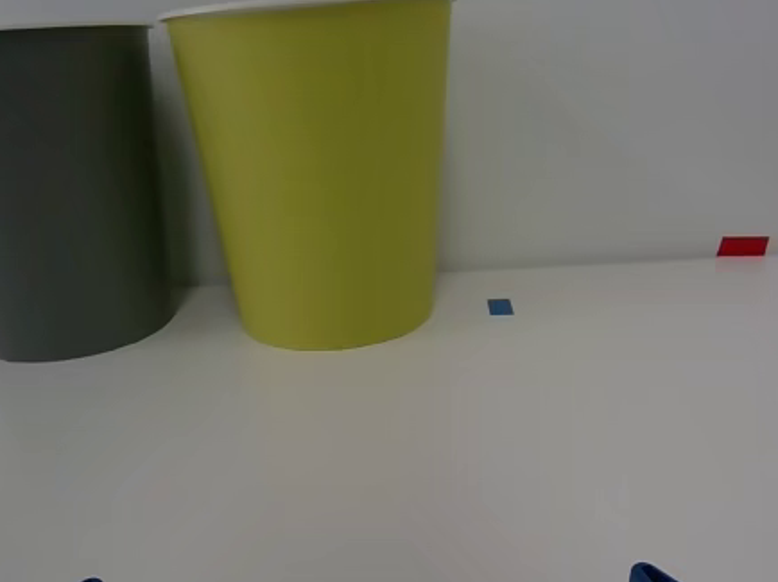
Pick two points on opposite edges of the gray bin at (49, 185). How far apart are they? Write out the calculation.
Actual size ≈ 22.9 cm
Opposite edges: (33, 30), (64, 358)
Size in pixels = √((64 − 33)² + (358 − 30)²) = 329 px
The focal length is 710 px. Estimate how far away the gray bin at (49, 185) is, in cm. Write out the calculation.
Distance = focal length × actual size / size in pixels = 710 × 22.9 / 329 = 49.4 cm
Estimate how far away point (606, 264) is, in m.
0.671
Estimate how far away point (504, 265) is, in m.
0.675
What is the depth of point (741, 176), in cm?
62.7
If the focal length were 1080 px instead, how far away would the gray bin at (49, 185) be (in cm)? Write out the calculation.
Distance = focal length × actual size / size in pixels = 1080 × 22.9 / 329 = 75.2 cm
